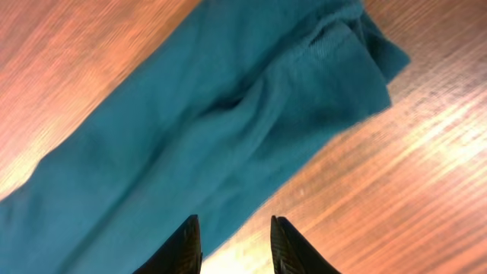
<question>To aim at the dark blue garment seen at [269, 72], where should the TCP go, across and up or down?
A) right: 0.020 m, then down: 0.038 m
B) right: 0.020 m, then up: 0.038 m
C) left: 0.020 m, then up: 0.038 m
D) left: 0.020 m, then down: 0.038 m</question>
<answer>B</answer>
<question>Tool tip moves 0.15 m along its heading. Still short of the dark blue garment afterwards?
A) Yes
B) No</question>
<answer>B</answer>
